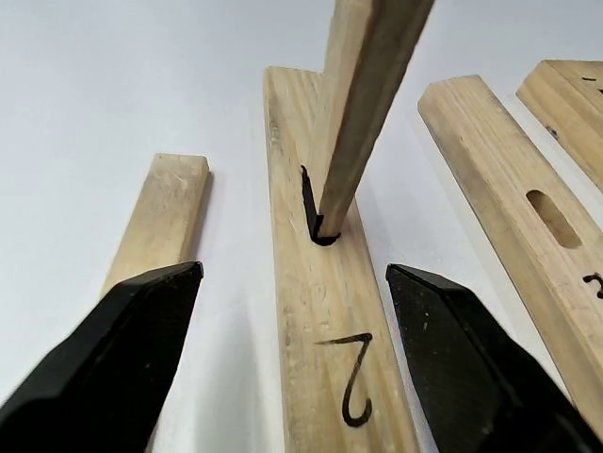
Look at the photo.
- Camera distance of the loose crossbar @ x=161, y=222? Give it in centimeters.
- approx. 12.2 centimeters
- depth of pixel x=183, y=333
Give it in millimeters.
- approx. 82 millimeters
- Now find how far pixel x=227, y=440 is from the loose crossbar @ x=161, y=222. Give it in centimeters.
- approx. 8.7 centimeters
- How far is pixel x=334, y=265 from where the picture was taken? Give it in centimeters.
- approx. 11.1 centimeters
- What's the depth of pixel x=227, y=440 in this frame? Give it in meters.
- approx. 0.096 meters
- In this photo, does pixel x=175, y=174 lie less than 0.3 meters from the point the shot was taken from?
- yes
